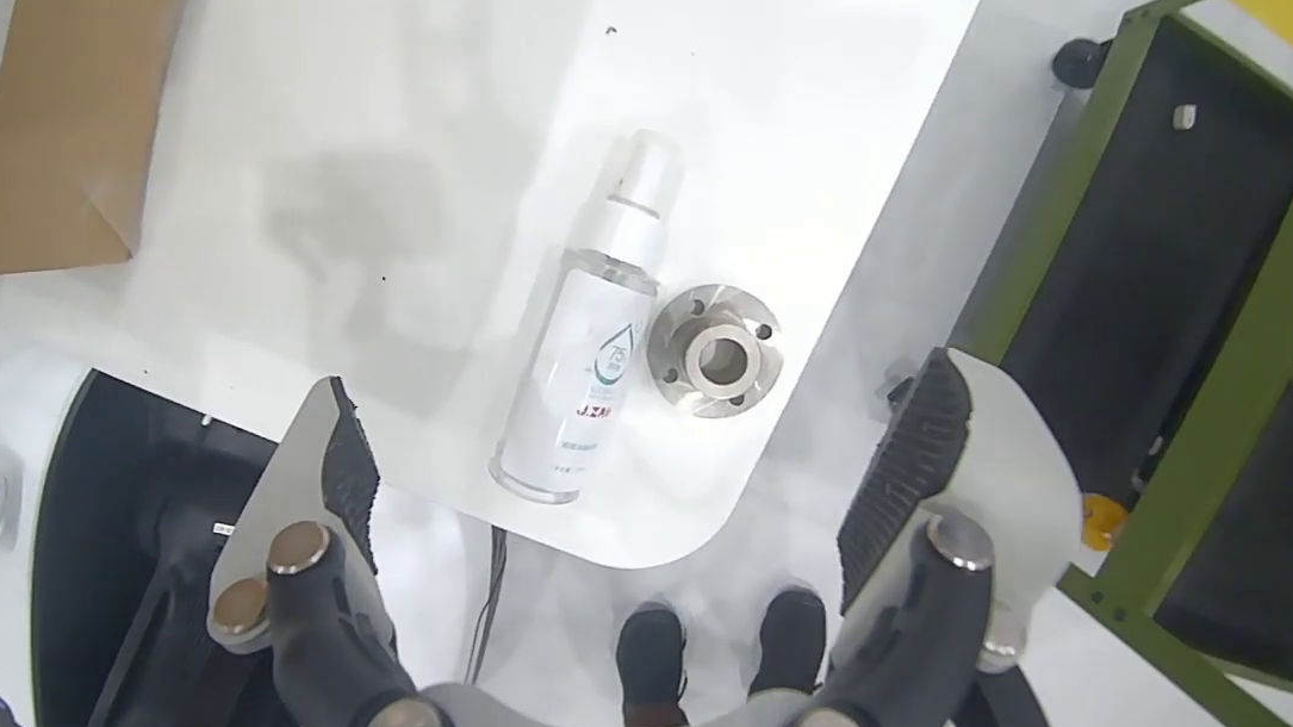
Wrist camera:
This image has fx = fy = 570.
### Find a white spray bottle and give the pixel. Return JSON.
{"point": [592, 329]}

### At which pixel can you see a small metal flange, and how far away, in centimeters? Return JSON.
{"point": [718, 349], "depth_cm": 22.9}

